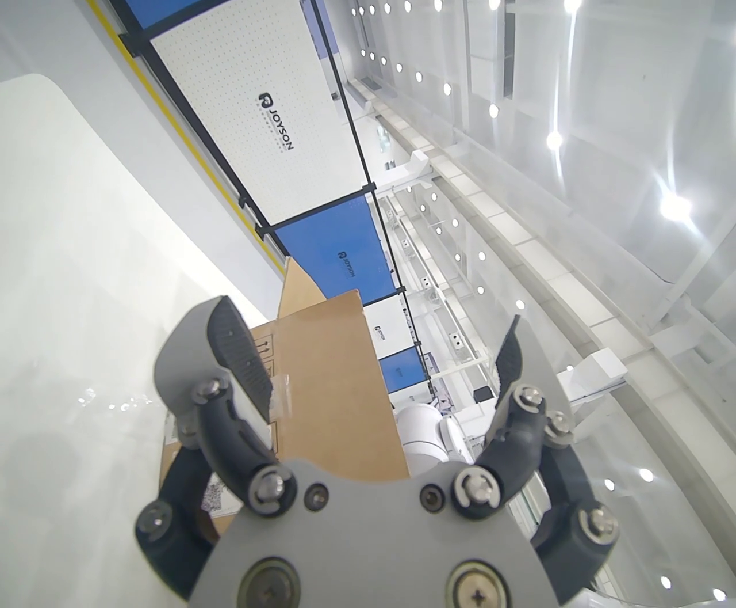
(1) please estimate depth for pixel x=181, y=17
Solution: 1.46 m
(2) Could you estimate how far pixel x=490, y=177 is from the camera?
Solution: 10.13 m
(3) Of pixel x=449, y=40 and pixel x=221, y=49, which has the smaller depth?
Solution: Pixel x=221, y=49
